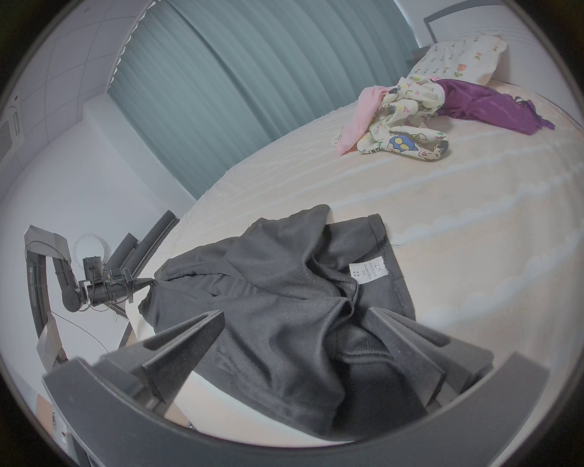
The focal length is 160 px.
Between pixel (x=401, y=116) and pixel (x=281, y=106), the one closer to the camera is pixel (x=401, y=116).
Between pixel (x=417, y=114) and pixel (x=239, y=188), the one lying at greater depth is pixel (x=239, y=188).
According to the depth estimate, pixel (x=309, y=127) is 81 cm from the camera.
